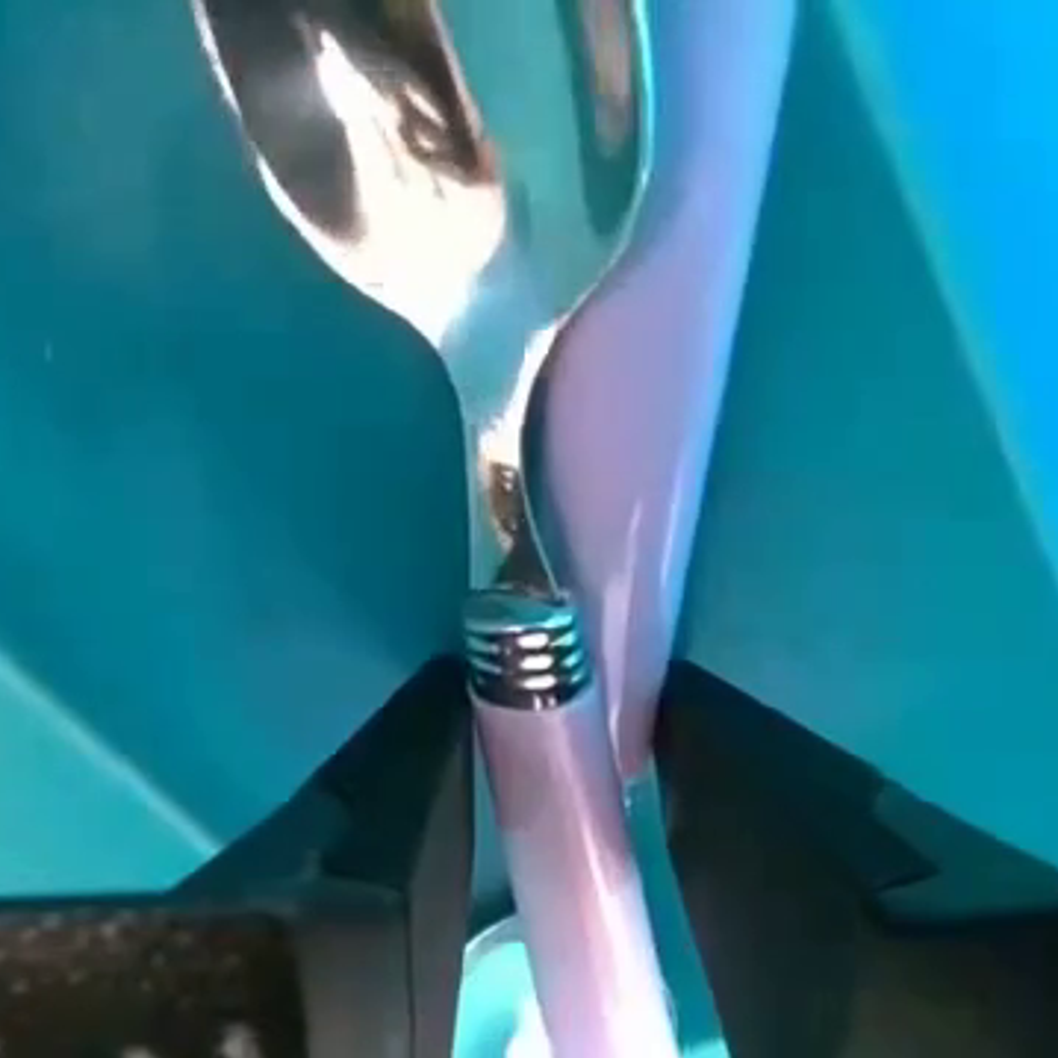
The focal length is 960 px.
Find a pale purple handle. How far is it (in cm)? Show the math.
Location: (584, 929)
Edges: (515, 892), (636, 866)
Size in pixels = √((636 - 515)² + (892 - 866)²) = 124 px
Actual size ≈ 1.4 cm
Depth = focal length × actual size / size in pixels = 960 × 1.4 / 124 = 10.8 cm
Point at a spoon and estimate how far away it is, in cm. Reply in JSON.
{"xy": [449, 151], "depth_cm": 8.2}
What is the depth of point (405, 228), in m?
0.085
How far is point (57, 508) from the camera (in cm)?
10.2
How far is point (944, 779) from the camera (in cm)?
12.3
